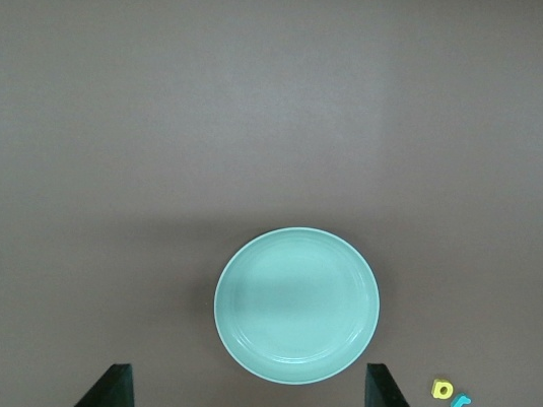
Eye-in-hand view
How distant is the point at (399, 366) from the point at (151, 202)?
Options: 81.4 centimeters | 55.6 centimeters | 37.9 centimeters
37.9 centimeters
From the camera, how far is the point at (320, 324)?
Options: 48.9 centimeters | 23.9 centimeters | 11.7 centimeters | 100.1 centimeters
48.9 centimeters
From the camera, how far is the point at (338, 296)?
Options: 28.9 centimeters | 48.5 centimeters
48.5 centimeters
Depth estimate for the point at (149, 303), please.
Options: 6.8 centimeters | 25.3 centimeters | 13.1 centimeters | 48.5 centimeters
48.5 centimeters
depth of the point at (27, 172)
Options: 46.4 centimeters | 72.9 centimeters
46.4 centimeters
